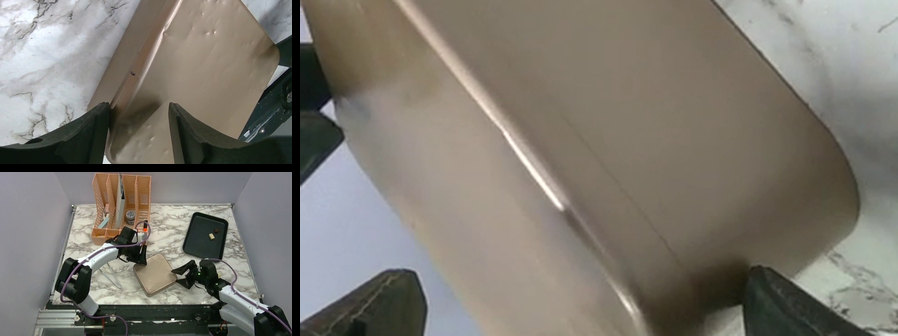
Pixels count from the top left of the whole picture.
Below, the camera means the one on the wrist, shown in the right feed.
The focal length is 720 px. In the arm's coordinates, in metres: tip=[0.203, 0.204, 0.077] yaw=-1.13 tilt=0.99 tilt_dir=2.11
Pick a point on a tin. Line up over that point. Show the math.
Tin: pixel (551, 97)
Going straight down, the gripper lands at: (581, 283)
Gap right in the image ≈ -0.027 m
Gap up in the image ≈ 0.026 m
Image right, in the arm's axes = (cos(yaw), sin(yaw)) = (cos(-1.13), sin(-1.13)) = (0.427, -0.904)
Image up, in the arm's axes = (-sin(yaw), cos(yaw)) = (0.904, 0.427)
Move = gap right × image right + gap up × image up = -0.027 × (0.427, -0.904) + 0.026 × (0.904, 0.427) = (0.012, 0.036) m
Target = tip + move = (0.203, 0.204) + (0.012, 0.036) = (0.215, 0.240) m
Length of the move = √(0.012² + 0.036²) = 0.038 m
Lined up before moving (within 0.02 m)? 0.038 ≥ 0.02, so no
